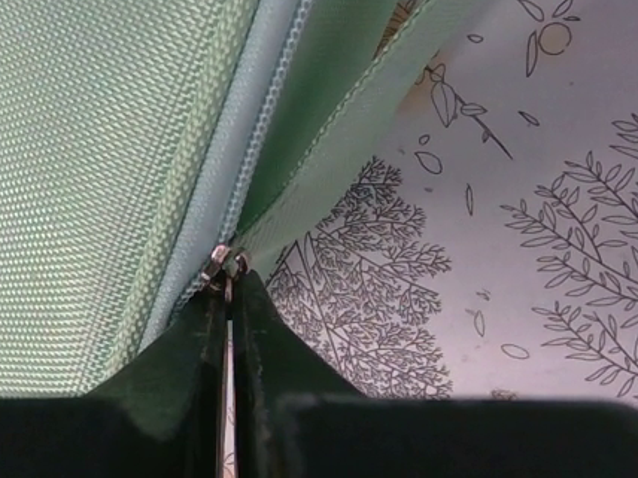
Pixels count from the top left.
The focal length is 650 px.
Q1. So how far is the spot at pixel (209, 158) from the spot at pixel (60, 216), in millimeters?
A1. 33 millimeters

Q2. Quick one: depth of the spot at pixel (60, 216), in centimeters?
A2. 11.5 centimeters

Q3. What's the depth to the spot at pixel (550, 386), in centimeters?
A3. 19.4 centimeters

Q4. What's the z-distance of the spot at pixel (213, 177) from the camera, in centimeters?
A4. 10.7 centimeters

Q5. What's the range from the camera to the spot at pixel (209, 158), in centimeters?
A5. 10.6 centimeters

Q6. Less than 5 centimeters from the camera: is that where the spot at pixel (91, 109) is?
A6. no

